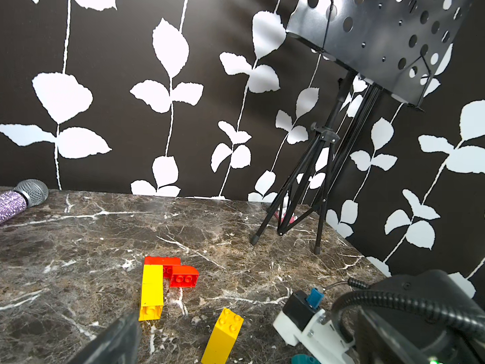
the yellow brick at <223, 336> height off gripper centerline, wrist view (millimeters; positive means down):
197
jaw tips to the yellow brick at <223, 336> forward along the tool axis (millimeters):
119
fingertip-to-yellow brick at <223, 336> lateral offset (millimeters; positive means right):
-26
